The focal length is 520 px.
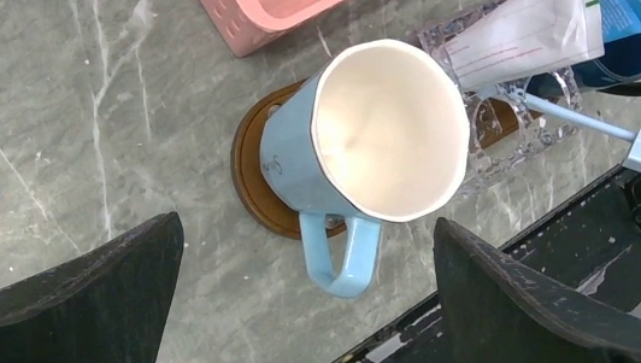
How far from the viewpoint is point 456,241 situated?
12.3 centimetres

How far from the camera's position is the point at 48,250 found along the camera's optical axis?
0.297 metres

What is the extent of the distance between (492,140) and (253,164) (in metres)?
0.144

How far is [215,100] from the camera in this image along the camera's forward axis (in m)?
0.342

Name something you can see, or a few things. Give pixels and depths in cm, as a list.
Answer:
- light-blue mug [384, 133]: 28.9 cm
- blue-handled toothbrush [589, 122]: 31.0 cm

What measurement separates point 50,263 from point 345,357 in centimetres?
19.9

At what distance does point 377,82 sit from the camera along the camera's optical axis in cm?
26.1

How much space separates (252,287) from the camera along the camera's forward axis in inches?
13.49

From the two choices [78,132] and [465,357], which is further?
[78,132]

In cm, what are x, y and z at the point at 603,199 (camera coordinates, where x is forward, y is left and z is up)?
(48.1, -26.4, -1.7)

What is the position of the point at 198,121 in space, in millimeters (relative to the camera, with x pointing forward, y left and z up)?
(337, 79, 39)

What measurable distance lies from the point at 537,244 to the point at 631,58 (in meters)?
0.166

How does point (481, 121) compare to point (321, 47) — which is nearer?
point (481, 121)

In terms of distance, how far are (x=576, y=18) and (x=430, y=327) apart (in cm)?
25.0

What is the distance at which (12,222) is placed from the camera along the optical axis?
29.1cm

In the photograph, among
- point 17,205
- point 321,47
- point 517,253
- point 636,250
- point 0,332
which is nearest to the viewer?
point 0,332

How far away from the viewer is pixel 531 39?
0.245 meters

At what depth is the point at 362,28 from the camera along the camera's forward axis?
392 mm
